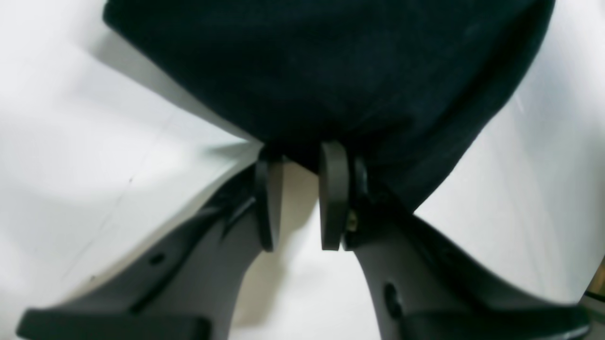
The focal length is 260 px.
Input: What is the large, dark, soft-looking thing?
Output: A piece of cloth
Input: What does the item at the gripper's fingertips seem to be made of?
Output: Fabric
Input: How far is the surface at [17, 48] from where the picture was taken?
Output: 9.0 cm
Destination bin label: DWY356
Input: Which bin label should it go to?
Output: It should go to the bin labelled DWY356.
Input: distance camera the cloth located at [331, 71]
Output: 10.8 cm
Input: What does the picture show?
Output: A robot gripper's two dark fingers are at a piece of dark cloth on a white surface.
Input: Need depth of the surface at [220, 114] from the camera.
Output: 10.3 cm
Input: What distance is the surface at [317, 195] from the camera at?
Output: 11.8 cm
